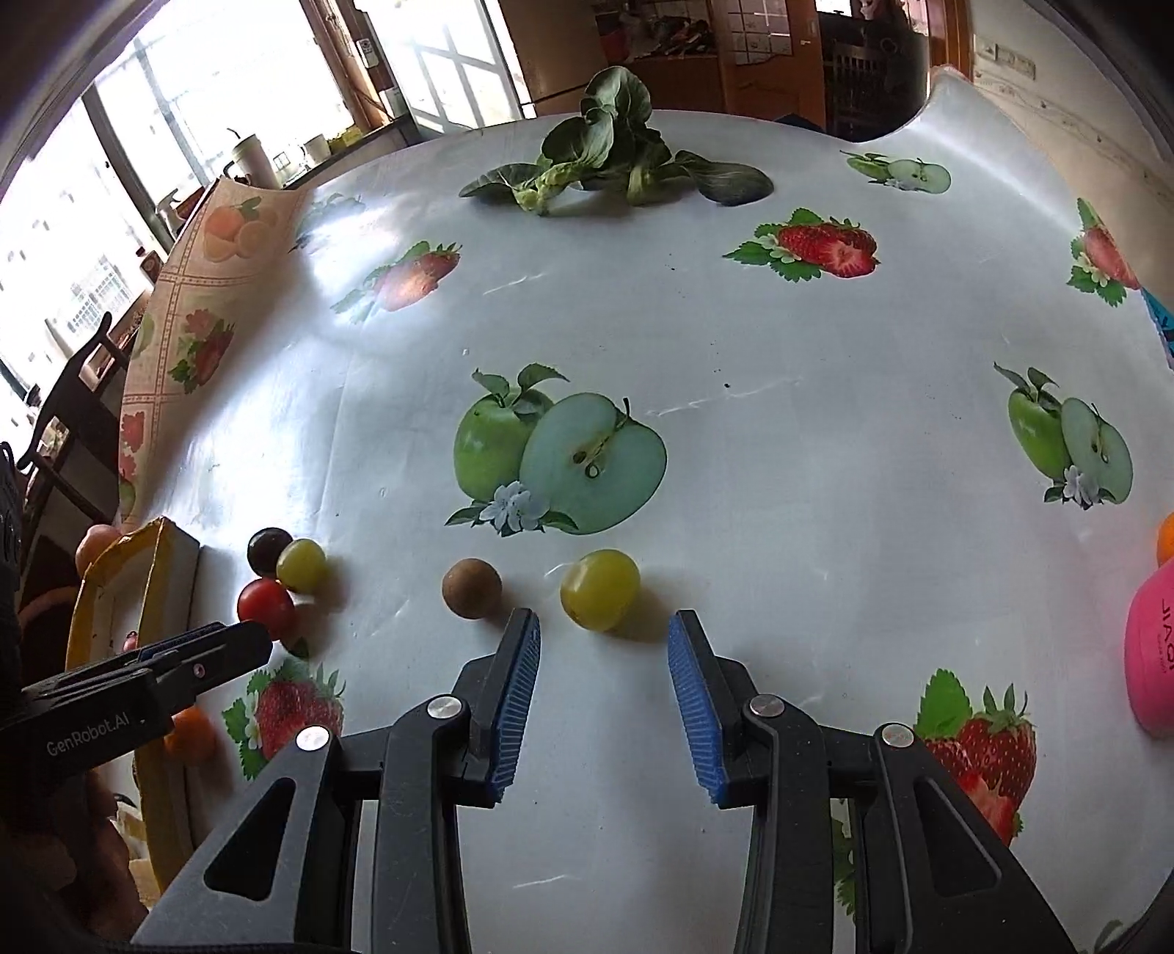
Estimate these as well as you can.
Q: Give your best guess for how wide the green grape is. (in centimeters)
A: My estimate is 2.3 centimeters.
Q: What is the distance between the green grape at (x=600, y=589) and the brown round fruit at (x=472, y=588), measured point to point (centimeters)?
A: Roughly 4.5 centimeters in a straight line.
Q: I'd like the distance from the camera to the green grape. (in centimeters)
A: Somewhere near 13.6 centimeters.
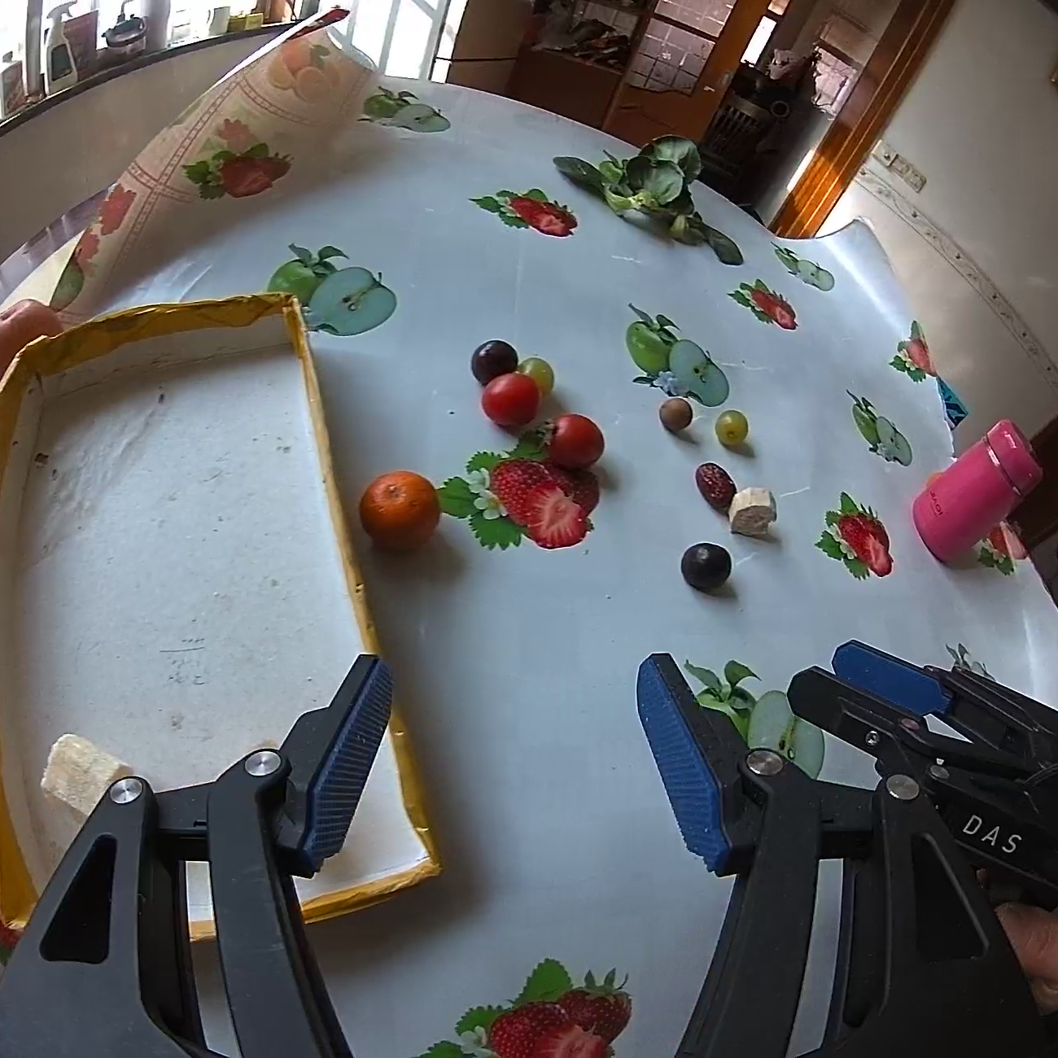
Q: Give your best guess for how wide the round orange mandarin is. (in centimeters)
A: My estimate is 3.5 centimeters.
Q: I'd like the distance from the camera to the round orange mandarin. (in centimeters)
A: Somewhere near 20.8 centimeters.
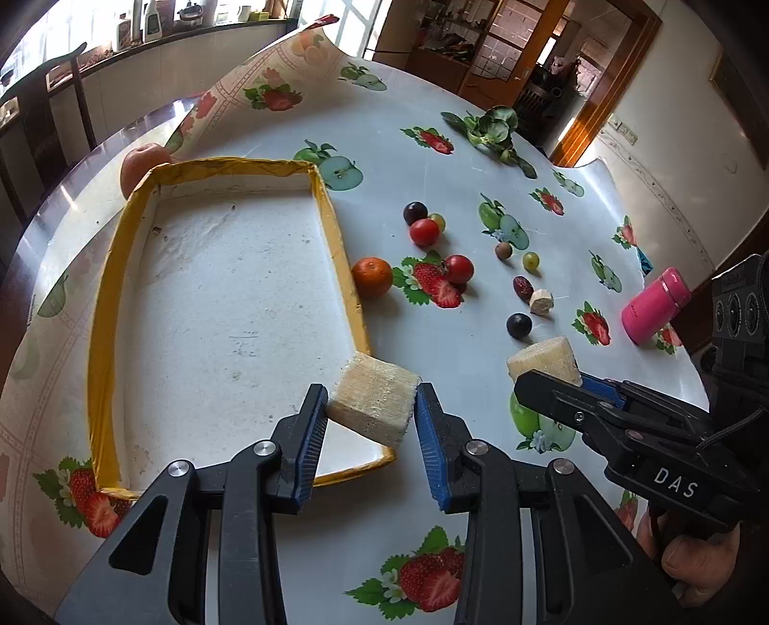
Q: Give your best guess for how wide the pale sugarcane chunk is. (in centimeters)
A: My estimate is 3.1 centimeters.
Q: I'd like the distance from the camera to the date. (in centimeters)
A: Somewhere near 30.9 centimeters.
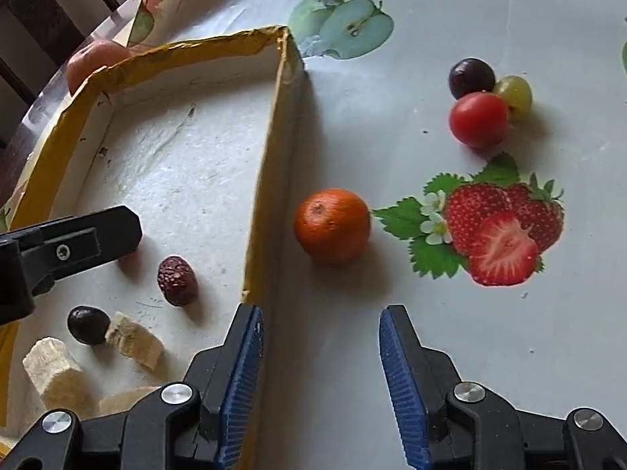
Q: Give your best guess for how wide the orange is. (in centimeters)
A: My estimate is 3.5 centimeters.
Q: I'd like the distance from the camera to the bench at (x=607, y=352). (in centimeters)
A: Somewhere near 13.8 centimeters.
